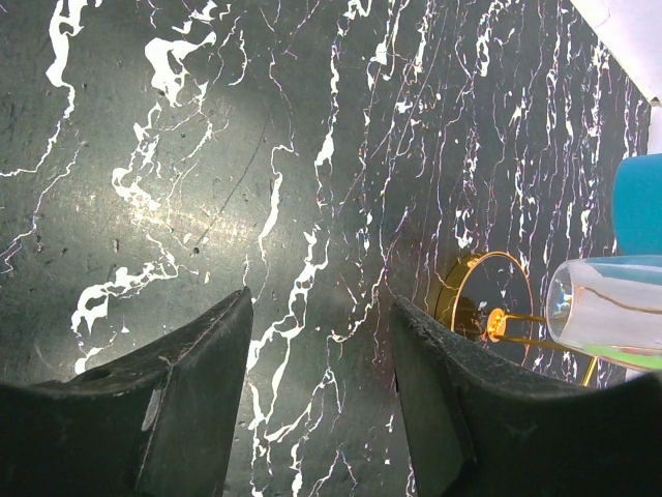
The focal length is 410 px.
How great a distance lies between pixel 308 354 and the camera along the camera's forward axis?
12.15 inches

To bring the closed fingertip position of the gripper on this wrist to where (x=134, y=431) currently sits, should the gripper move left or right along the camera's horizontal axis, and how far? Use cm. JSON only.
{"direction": "left", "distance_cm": 2.6}

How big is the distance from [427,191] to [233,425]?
31.4 cm

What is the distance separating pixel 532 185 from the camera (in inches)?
19.90

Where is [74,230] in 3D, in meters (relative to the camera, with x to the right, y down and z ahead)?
(-0.134, -0.011, 0.217)

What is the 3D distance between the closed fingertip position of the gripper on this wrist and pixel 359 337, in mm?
200

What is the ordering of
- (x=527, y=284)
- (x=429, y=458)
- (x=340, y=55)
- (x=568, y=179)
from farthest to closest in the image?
(x=568, y=179) → (x=527, y=284) → (x=340, y=55) → (x=429, y=458)

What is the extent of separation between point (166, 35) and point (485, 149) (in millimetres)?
341

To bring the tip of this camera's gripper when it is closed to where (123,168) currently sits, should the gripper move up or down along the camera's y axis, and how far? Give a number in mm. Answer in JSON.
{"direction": "up", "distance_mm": 66}

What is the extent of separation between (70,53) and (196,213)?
10.7cm

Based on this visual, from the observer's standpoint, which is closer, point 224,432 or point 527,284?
point 224,432

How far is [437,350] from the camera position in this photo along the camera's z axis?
0.298ft

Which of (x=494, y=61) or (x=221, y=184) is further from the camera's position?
(x=494, y=61)

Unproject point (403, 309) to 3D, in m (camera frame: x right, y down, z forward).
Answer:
(0.025, 0.018, 0.125)

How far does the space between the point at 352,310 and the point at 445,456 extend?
256mm

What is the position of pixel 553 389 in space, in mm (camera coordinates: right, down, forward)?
(37, 22, 65)

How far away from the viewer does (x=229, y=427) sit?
0.12 m

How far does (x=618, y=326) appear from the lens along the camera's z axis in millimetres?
245

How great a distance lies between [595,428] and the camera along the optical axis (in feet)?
0.13

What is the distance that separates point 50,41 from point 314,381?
0.27m

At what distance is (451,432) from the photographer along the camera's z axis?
0.244 ft

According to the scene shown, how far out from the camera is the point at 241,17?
0.892 feet

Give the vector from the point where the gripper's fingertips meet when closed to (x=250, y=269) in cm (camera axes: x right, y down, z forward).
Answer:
(-4.8, -0.6, 13.0)

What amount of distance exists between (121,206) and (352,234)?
17.3cm

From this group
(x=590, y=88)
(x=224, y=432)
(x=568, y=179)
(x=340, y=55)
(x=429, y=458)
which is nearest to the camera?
(x=429, y=458)

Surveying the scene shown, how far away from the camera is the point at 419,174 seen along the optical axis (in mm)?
380

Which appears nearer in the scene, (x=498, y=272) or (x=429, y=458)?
(x=429, y=458)
